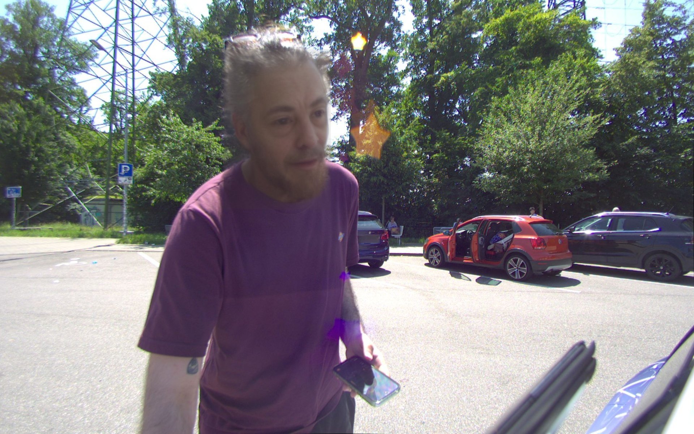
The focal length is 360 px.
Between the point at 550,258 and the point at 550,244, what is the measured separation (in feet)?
1.00

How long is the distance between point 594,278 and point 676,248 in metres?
1.87

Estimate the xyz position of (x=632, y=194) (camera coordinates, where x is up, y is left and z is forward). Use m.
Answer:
(0.98, -15.77, 19.50)

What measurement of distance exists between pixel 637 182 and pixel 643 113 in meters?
7.29

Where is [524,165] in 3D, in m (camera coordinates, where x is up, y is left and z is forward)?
(2.06, -8.17, 16.10)

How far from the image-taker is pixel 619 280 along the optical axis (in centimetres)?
825

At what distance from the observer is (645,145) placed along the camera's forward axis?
65.6 ft

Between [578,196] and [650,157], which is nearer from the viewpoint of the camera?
[578,196]

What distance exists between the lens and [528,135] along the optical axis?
1700 cm

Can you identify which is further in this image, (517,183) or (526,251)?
(517,183)

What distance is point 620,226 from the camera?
9195mm

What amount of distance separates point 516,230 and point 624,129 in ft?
60.0

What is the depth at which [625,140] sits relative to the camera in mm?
21138

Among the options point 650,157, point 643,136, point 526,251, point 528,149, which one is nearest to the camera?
point 526,251

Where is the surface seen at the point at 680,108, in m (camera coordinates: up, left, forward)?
(6.25, -20.99, 22.31)

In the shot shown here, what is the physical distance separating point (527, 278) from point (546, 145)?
1263 cm

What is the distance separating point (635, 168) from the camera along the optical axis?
1912 centimetres

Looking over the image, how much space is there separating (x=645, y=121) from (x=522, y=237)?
18.7 metres

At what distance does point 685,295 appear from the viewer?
6.70m

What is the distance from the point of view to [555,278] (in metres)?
8.43

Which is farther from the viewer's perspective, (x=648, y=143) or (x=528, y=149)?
(x=648, y=143)

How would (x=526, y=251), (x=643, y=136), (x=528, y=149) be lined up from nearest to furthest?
1. (x=526, y=251)
2. (x=528, y=149)
3. (x=643, y=136)

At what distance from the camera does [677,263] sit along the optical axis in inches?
332
